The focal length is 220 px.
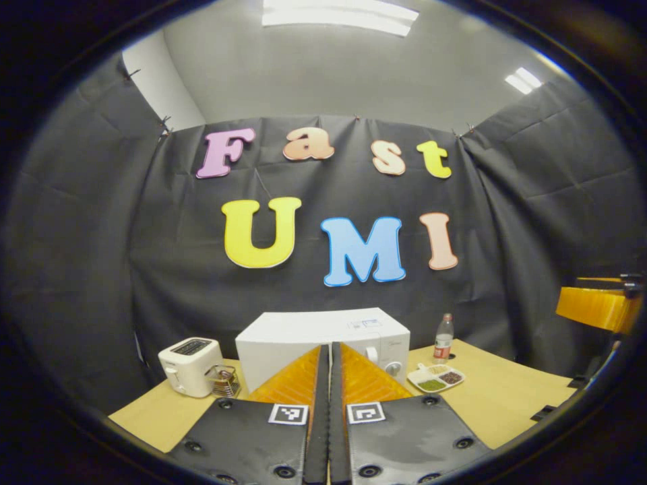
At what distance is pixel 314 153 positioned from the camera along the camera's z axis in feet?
3.253

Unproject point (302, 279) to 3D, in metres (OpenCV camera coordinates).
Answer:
(-0.085, 0.170, 0.848)

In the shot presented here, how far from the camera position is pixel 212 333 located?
0.739 metres

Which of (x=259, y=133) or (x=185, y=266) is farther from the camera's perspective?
(x=259, y=133)

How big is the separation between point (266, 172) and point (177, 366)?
953 mm

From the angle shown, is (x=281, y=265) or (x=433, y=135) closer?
(x=281, y=265)

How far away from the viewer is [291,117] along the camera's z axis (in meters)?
1.069

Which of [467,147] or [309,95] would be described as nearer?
[467,147]

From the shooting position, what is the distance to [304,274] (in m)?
0.854

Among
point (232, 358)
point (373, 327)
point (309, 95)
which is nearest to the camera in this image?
point (373, 327)

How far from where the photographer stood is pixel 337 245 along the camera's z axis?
89.2 cm

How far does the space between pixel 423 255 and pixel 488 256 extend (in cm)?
42.9

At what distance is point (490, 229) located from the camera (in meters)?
0.944

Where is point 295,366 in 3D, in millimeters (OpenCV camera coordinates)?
(-18, 87, 113)

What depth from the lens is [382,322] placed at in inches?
21.65

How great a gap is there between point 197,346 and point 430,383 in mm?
753

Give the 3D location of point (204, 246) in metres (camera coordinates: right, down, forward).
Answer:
(-0.502, 0.019, 0.811)

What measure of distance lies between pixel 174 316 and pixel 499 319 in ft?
5.325

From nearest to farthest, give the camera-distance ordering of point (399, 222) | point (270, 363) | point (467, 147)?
point (270, 363) < point (399, 222) < point (467, 147)

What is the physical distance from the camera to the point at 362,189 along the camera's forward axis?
969 mm

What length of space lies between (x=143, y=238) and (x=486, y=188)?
1878 millimetres

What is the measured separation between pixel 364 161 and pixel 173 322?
126.6cm

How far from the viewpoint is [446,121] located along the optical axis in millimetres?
1912
